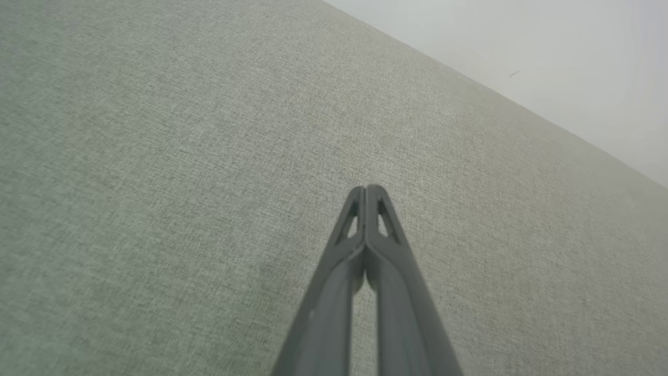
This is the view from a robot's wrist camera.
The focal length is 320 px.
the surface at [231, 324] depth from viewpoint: 14 cm.
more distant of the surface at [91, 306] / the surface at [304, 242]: The surface at [304, 242].
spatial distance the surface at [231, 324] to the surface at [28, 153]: 13 cm.
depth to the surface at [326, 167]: 21 cm.
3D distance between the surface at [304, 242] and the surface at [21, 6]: 24 cm.
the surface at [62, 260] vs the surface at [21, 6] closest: The surface at [62, 260].
